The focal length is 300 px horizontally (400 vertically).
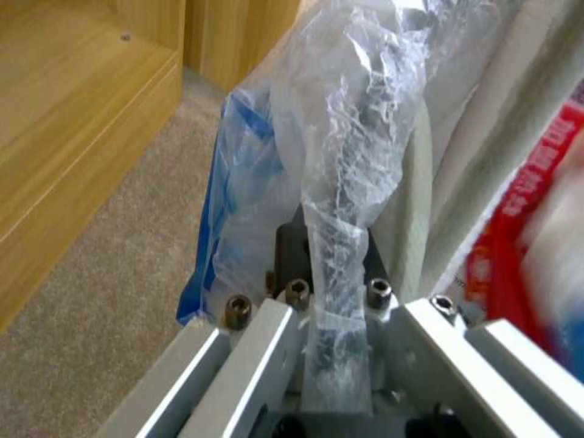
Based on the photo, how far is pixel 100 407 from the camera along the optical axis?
0.32m

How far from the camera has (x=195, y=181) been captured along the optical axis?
52.5 centimetres

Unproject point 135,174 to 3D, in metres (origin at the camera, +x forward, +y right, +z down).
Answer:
(0.479, -0.253, -0.057)

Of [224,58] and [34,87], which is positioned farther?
[224,58]

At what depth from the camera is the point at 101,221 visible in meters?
0.42

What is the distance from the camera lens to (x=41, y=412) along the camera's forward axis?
0.30 m

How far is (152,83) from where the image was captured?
1.615 ft

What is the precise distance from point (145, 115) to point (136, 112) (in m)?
0.02

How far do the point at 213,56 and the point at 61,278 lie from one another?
0.39 m

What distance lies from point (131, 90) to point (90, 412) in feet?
1.16

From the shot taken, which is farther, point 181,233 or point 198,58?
point 198,58

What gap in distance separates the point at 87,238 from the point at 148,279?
9.1cm

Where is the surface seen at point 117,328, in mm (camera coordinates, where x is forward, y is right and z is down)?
(367, -217, 100)

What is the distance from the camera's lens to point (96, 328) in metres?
0.36

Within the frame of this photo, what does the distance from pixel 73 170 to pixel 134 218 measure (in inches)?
3.71

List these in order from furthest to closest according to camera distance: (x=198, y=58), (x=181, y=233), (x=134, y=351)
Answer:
(x=198, y=58), (x=181, y=233), (x=134, y=351)

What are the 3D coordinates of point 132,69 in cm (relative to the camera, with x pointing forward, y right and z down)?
(49.3, -26.7, -19.1)

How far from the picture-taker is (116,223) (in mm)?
429

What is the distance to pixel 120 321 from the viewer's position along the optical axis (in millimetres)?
372

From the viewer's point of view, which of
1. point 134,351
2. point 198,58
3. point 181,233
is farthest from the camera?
point 198,58

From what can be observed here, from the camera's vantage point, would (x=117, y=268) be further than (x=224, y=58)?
No

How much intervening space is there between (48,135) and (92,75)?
0.378ft

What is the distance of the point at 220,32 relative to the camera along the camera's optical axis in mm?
546
